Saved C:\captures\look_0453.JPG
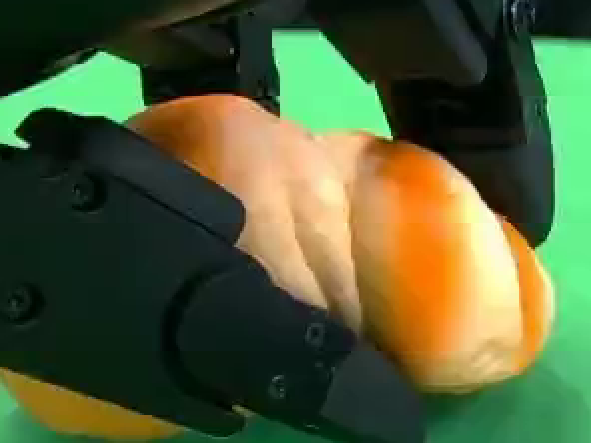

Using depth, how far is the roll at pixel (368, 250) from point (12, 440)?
0.091 metres

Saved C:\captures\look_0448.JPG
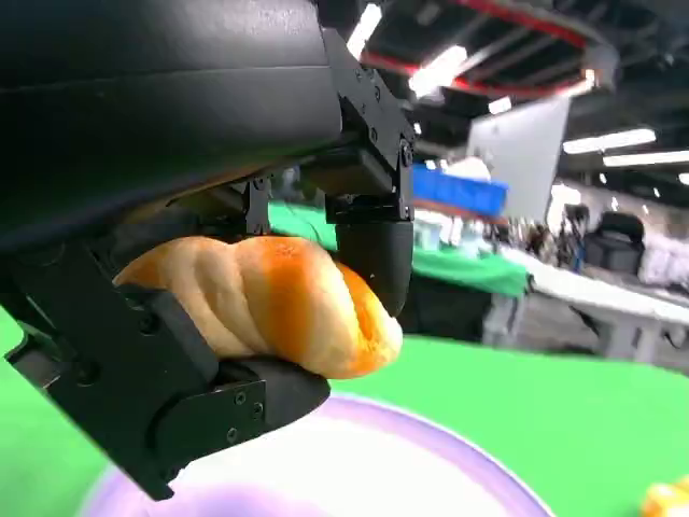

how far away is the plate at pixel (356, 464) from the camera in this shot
0.235 metres

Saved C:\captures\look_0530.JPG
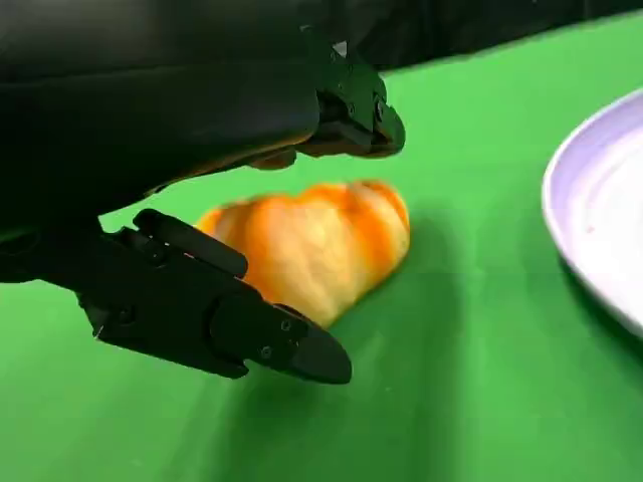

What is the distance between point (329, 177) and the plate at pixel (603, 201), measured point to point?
0.176 metres

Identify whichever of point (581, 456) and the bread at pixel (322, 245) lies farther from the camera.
the bread at pixel (322, 245)

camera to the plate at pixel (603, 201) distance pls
0.157 metres

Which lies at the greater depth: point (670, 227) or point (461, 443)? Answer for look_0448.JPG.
point (670, 227)

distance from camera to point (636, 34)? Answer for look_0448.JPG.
3.550 metres

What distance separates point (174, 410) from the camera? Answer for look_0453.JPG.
0.105 metres

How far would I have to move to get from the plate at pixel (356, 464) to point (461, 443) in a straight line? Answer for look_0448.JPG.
0.061 metres

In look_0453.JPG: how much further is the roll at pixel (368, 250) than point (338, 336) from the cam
0.021 metres

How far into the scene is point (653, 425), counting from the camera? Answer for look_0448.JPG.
0.405 metres

